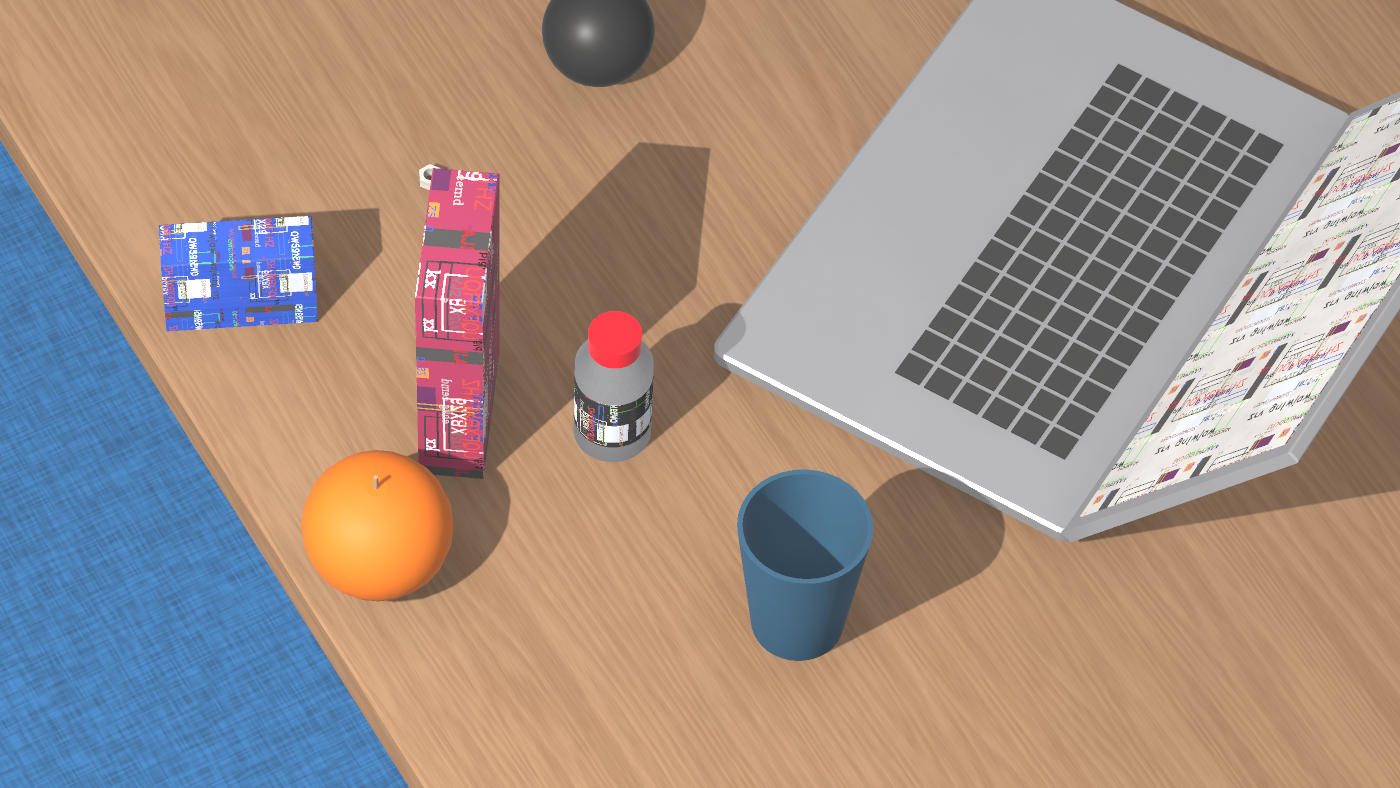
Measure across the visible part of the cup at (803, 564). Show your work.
Physical size ≈ 6.7 cm
Edge pixels: (744, 573), (866, 555)
Size in the image = √((866 − 744)² + (573 − 555)²) = 123 px
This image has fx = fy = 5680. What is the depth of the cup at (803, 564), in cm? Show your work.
Distance = focal length × physical size / size in the image = 5680 × 6.7 / 123 = 309.4 cm
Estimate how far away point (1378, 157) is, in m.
3.250
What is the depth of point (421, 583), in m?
3.125
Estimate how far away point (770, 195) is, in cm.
331.9
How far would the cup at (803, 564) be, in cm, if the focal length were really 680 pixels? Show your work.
Distance = focal length × physical size / size in the image = 680 × 6.7 / 123 = 37.0 cm
